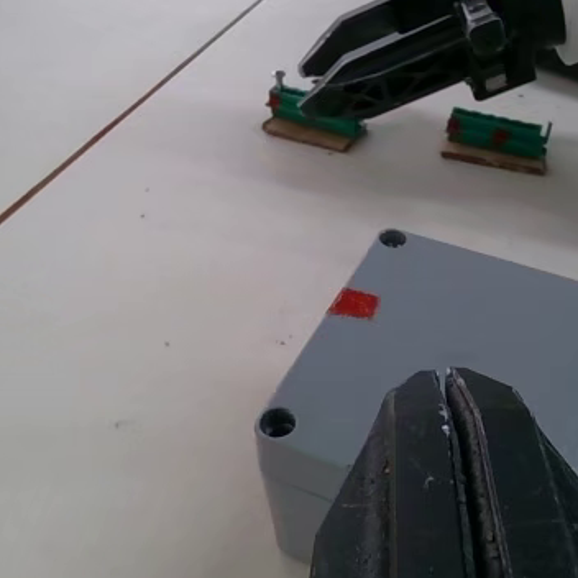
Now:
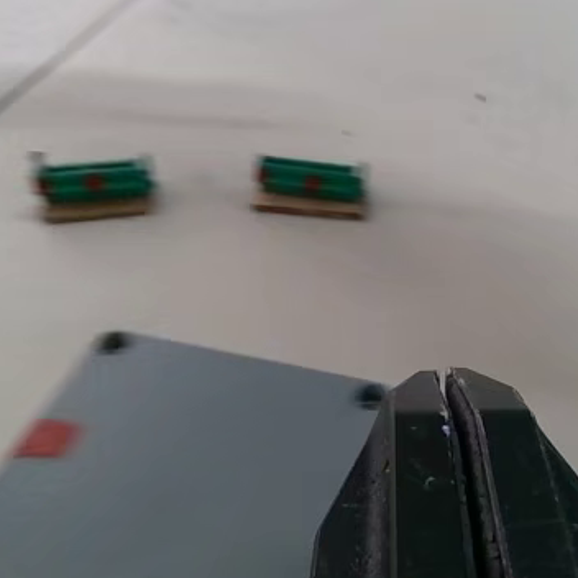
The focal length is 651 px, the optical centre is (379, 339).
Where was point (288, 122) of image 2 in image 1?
hidden
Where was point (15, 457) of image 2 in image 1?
[332, 313]
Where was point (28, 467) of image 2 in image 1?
[343, 321]
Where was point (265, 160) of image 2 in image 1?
[454, 111]
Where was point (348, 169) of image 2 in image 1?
[535, 128]
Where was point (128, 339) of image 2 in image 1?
[404, 236]
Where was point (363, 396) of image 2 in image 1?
out of view
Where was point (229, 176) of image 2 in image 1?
[418, 123]
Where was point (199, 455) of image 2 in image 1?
[482, 331]
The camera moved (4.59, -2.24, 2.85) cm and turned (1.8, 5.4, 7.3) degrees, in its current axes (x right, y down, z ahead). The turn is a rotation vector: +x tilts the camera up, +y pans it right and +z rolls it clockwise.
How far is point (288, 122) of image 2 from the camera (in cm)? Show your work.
Same point in image 1: hidden, so can't triangulate
Estimated depth ≈ 34.1 cm
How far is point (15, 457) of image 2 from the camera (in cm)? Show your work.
Same point in image 1: (332, 313)
Lens distortion: small
With the camera's turn undone = (332, 313) rotated by (-1.8, -5.4, -7.3) degrees = (268, 343)
Parallax in x = 268 − 15 = 253 px
Pixels from centre = 268 − 379 = -111 px
Depth = (focal length × move right − pixels from centre × move ahead) ÷ parallax = (651 × 4.59 − (-111) × 2.85) ÷ 253 = (2988.09 − (-316.35)) ÷ 253 = 3304.44 ÷ 253 = 13.1 cm
